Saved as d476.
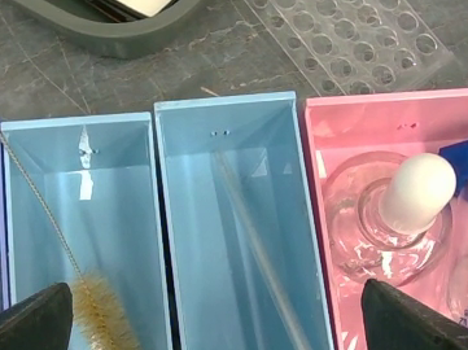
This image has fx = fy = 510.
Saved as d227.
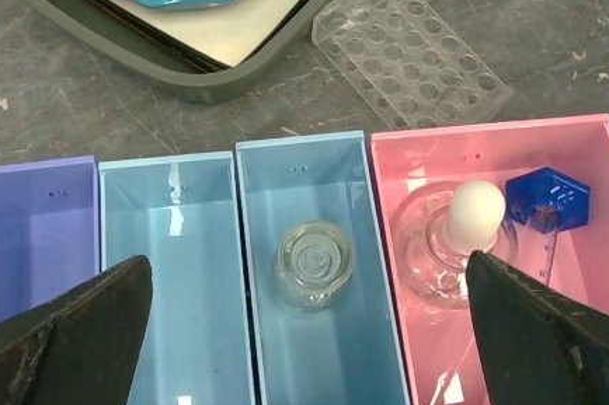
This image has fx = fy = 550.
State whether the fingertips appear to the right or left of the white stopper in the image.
left
